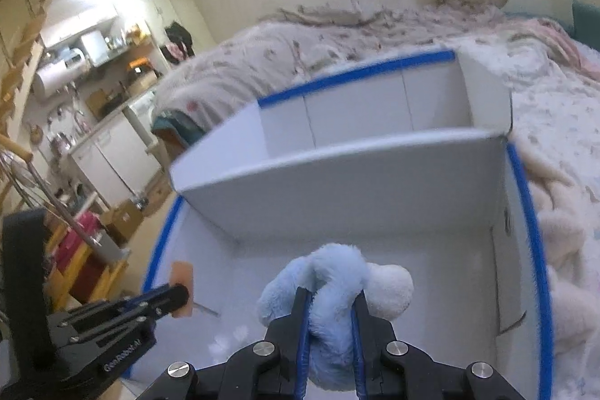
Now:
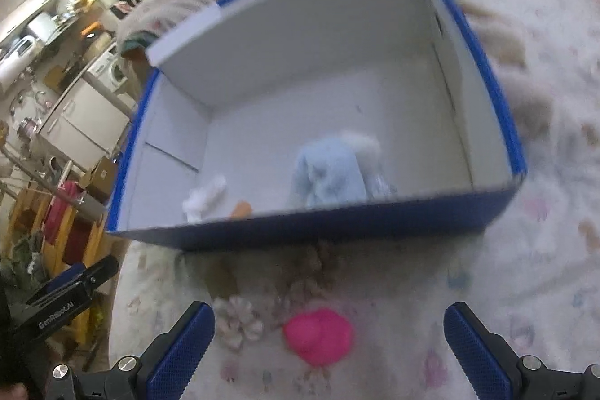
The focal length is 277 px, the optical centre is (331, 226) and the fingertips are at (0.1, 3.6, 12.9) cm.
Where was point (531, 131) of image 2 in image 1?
[568, 347]
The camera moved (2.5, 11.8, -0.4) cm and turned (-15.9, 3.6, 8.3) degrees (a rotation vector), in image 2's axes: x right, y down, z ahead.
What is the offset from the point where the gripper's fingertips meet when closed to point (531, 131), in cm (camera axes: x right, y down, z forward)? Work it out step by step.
In image 1: (568, 347)
Lens distortion: too large to triangulate
Estimated depth ~ 20.0 cm
Right of the camera ~ 19.0 cm
Down from the camera ~ -9.1 cm
Offset = (right, down, depth) - fingertips = (19.0, -9.1, 20.0) - (0.1, 3.6, 12.9) = (18.9, -12.7, 7.1) cm
Between the fingers? no
